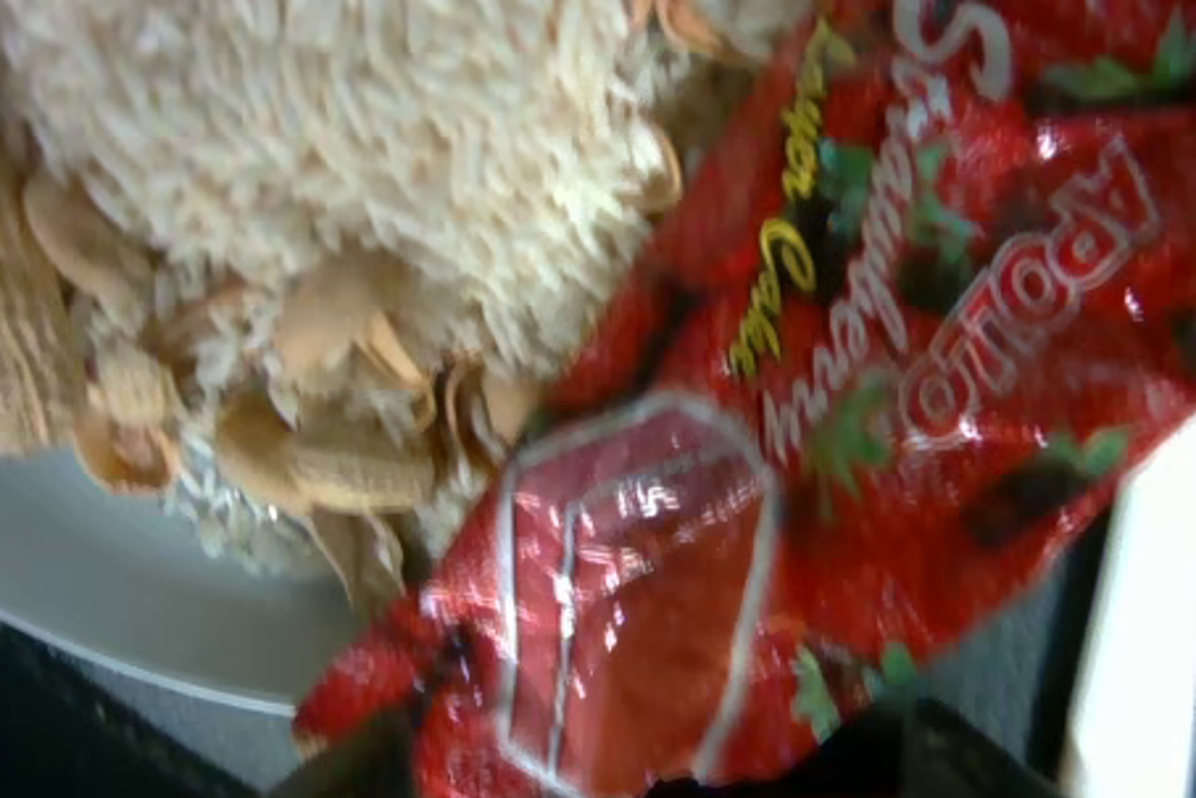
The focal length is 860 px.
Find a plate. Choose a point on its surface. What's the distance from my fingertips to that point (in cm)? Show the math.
Where the fingertips would meet: pixel (657, 747), depth ≈ 9.5 cm
Plate: pixel (64, 557), depth ≈ 13.1 cm
Ahead = object depth - fingertip depth = 13.1 - 9.5 = 3.6 cm
Right of the fingertips ≈ -9.2 cm
Down from the fingertips ≈ -1.6 cm
Total distance = √(ahead² + right² + down²) = √(3.6² + (-9.2)² + (-1.6)²) = 10.0 cm
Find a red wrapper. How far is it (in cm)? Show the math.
Location: (889, 364)
Edges: (642, 261), (1046, 560)
Size in the image = √((1046 - 642)² + (560 - 261)²) = 503 px
Physical size ≈ 5.5 cm
Distance from the camera = focal length × physical size / size in the image = 860 × 5.5 / 503 = 9.4 cm
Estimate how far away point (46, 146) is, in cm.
9.8
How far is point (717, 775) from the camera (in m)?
0.10
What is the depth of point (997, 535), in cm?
8.1
